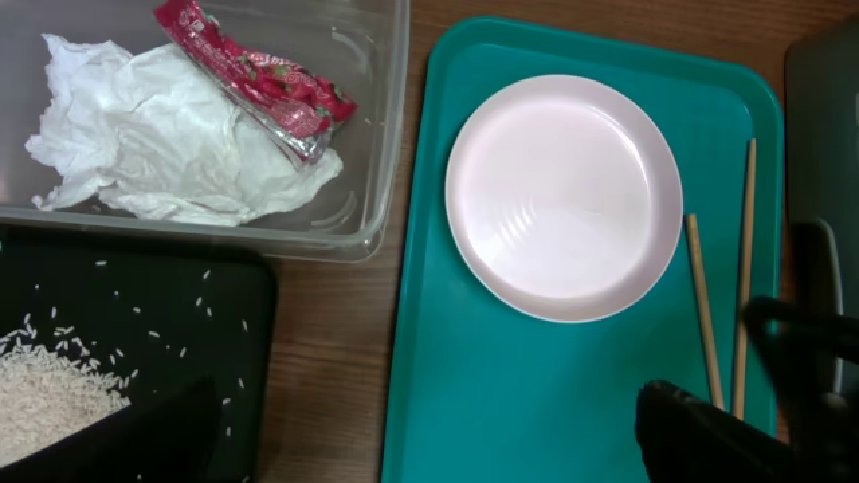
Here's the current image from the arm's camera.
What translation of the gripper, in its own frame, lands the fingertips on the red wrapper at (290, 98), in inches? left 3.6 in, then up 1.2 in, then forward 9.0 in
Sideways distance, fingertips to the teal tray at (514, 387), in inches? right 2.5 in
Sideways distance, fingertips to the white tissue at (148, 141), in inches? left 7.1 in
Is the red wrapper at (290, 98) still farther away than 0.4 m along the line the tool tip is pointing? no
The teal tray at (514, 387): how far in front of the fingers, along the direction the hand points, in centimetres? about 17.5 cm
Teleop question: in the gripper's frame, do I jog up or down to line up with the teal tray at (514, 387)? down
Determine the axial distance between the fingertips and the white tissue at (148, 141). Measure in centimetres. about 20.7 cm
